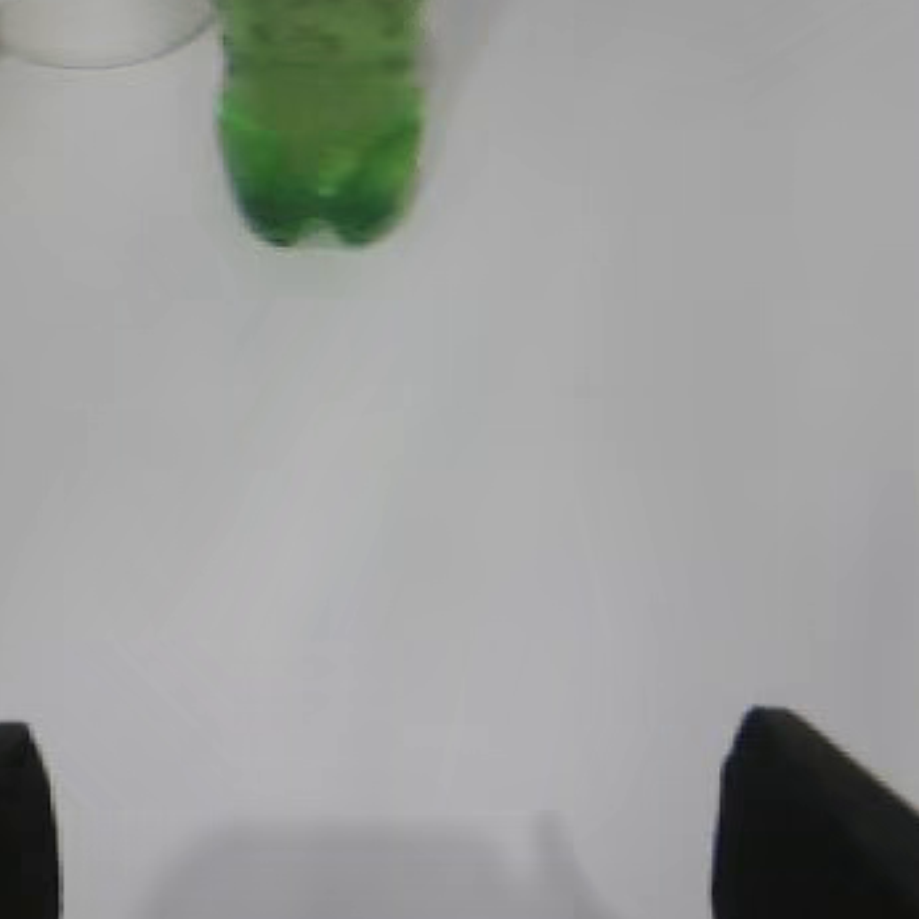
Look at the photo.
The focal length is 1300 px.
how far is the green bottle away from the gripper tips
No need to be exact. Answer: 21 cm.
